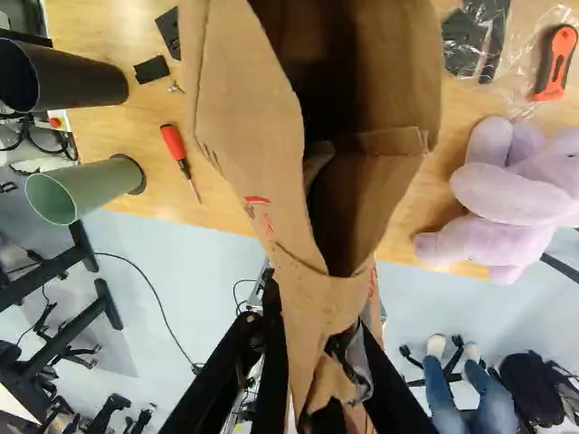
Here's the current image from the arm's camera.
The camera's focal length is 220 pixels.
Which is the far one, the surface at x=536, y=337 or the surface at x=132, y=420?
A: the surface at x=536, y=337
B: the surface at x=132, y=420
B: the surface at x=132, y=420
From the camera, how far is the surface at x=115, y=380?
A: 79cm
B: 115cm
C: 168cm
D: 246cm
D: 246cm
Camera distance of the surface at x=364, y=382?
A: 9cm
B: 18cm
A: 9cm
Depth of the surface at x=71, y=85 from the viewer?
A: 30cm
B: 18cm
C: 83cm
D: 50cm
A: 30cm
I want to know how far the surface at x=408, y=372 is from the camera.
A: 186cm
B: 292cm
A: 186cm
